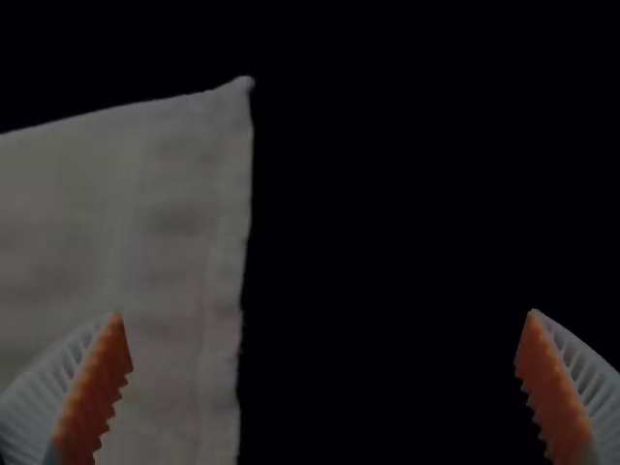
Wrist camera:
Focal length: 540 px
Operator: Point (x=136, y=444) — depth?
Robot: about 208 millimetres
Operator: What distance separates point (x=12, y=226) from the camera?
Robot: about 268 millimetres
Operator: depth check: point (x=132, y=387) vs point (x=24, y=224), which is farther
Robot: point (x=24, y=224)
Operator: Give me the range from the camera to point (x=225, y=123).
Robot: about 257 millimetres
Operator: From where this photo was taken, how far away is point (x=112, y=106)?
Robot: about 286 millimetres
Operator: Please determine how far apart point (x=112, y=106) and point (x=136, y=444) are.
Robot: about 192 millimetres
